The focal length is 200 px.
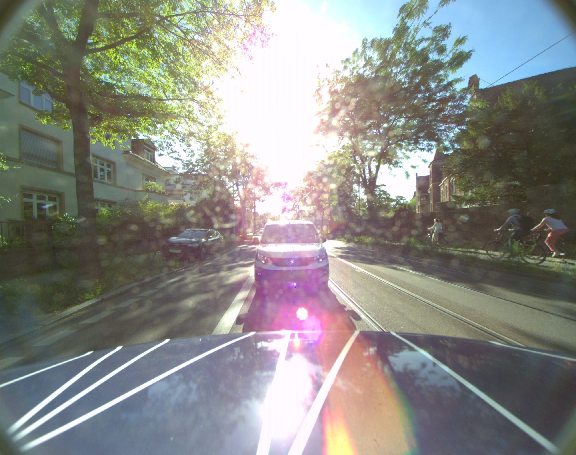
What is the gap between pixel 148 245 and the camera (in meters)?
12.6

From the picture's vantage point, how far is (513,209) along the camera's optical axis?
891 centimetres

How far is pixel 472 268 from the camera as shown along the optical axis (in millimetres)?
7213

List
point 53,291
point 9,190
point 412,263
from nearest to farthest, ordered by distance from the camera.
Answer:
point 53,291 < point 412,263 < point 9,190

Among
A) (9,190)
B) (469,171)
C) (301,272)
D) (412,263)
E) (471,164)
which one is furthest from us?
(469,171)

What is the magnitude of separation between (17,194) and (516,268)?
21.3 m

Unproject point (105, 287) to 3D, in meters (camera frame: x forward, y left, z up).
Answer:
(5.28, 4.81, -1.51)

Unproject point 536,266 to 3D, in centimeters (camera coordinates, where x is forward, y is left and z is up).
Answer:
(604, -738, -108)

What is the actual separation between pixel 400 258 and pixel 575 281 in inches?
222

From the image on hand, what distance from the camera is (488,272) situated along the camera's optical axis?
21.8 feet

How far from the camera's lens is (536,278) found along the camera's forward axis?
18.7 feet

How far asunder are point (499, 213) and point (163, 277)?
48.3ft

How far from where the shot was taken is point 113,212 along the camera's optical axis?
413 inches

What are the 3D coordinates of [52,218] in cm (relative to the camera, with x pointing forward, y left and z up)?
(1201, 1404, 69)

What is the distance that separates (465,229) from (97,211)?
79.8 feet

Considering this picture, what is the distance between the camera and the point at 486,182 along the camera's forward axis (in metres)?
15.8

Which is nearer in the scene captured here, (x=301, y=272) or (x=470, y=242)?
(x=301, y=272)

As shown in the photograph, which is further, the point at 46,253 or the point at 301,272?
the point at 46,253

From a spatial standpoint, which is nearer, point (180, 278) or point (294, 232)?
point (294, 232)

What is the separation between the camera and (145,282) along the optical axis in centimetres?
635

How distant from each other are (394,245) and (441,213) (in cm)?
354

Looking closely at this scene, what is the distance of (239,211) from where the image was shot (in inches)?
1381

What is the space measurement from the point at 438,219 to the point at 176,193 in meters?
42.0
